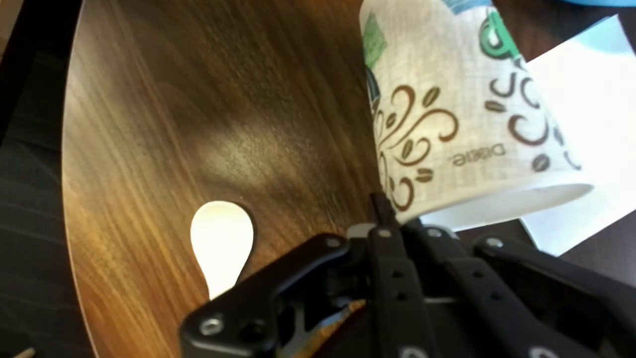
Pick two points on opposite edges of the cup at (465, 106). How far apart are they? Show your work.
Physical size ≈ 6.5 cm
Edges: (373, 120), (539, 96)
Size in the image = √((539 - 373)² + (120 - 96)²) = 168 px
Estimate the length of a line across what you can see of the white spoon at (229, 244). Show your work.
Physical size ≈ 3.7 cm
Edges: (195, 256), (253, 236)
Size in the image = √((253 - 195)² + (256 - 236)²) = 61 px
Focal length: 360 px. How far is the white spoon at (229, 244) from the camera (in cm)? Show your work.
Depth = focal length · physical size / size in the image = 360 · 3.7 / 61 = 21.8 cm
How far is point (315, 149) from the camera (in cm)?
23.2
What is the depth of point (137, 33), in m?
0.222
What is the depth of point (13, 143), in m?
1.220
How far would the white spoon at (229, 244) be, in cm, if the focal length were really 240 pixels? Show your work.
Depth = focal length · physical size / size in the image = 240 · 3.7 / 61 = 14.6 cm
